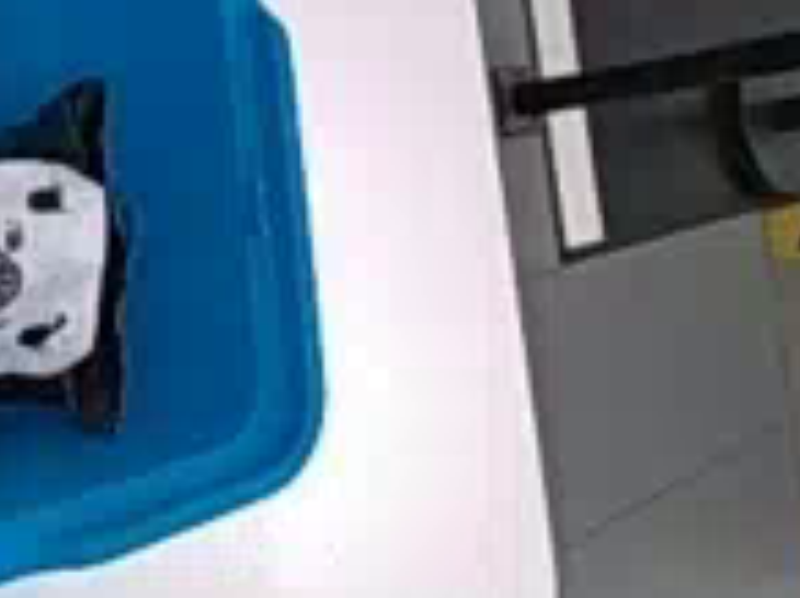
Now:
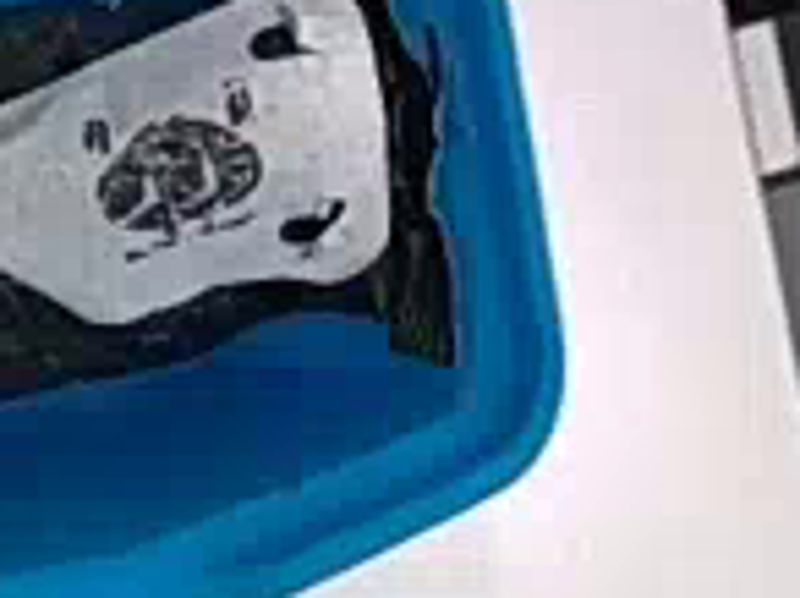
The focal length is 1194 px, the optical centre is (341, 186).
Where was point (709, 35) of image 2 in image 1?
[477, 145]
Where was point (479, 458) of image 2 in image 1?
[254, 463]
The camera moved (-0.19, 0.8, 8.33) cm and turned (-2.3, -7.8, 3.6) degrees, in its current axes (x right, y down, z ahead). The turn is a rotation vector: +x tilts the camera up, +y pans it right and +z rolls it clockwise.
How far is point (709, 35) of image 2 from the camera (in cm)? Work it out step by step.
Same point in image 1: (477, 145)
Lens distortion: small
Corrected for the turn = (477, 145) rotated by (2.3, 7.8, -3.6) degrees = (641, 81)
Parallax in x = 641 − 709 = -68 px
Pixels from centre = 641 − 341 = 300 px
Depth = (focal length × move right − pixels from centre × move ahead) ÷ parallax = (1194 × (-0.19) − 300 × 8.33) ÷ (-68) = (-226.86 − 2499) ÷ (-68) = -2725.86 ÷ (-68) = 40.1 cm
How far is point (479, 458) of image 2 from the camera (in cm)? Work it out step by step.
Same point in image 1: (254, 463)
Lens distortion: small
Corrected for the turn = (254, 463) rotated by (2.3, 7.8, -3.6) degrees = (433, 413)
Parallax in x = 433 − 479 = -46 px
Pixels from centre = 433 − 341 = 92 px
Depth = (focal length × move right − pixels from centre × move ahead) ÷ parallax = (1194 × (-0.19) − 92 × 8.33) ÷ (-46) = (-226.86 − 766.36) ÷ (-46) = -993.22 ÷ (-46) = 21.6 cm
